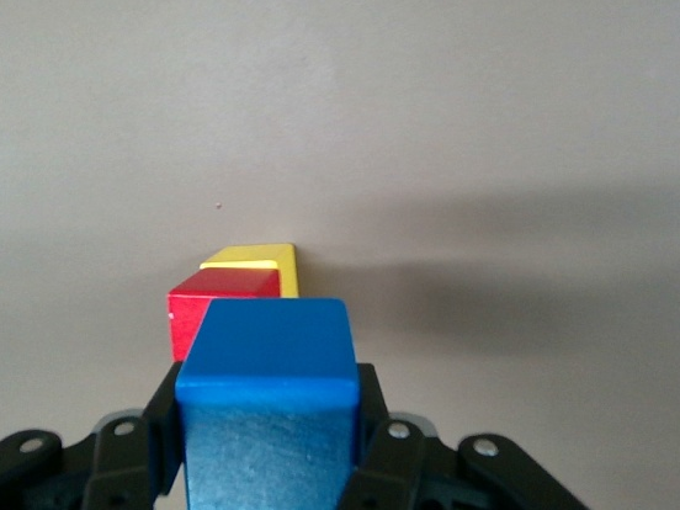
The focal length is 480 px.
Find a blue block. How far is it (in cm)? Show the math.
Pixel: (269, 383)
Endpoints: (180, 404), (357, 404)
Size in the image = 357 - 180 = 177 px
Physical size ≈ 4.6 cm
Depth = focal length × physical size / size in the image = 480 × 4.6 / 177 = 12.5 cm
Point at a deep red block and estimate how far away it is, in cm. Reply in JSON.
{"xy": [191, 297], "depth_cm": 23.7}
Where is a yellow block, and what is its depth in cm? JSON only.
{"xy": [274, 256], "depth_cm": 29.5}
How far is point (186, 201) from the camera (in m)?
0.339
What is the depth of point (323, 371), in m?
0.128
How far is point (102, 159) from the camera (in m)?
0.345
